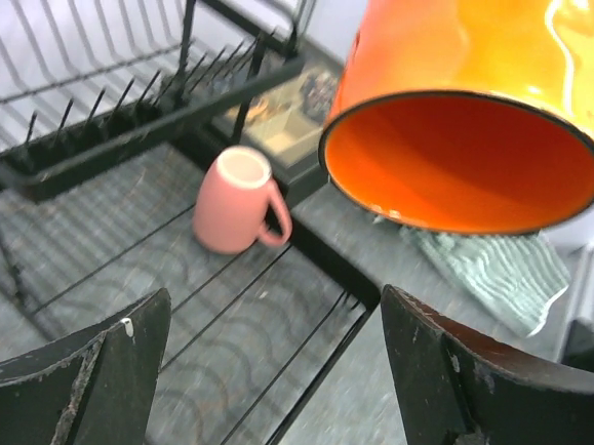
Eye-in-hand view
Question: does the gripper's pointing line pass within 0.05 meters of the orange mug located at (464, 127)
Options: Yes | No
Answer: No

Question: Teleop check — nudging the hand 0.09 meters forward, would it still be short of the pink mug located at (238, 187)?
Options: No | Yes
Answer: Yes

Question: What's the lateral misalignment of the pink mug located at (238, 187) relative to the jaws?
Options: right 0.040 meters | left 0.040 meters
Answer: left 0.040 meters

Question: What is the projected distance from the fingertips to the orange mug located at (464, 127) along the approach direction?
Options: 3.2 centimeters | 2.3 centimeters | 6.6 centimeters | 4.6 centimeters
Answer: 6.6 centimeters

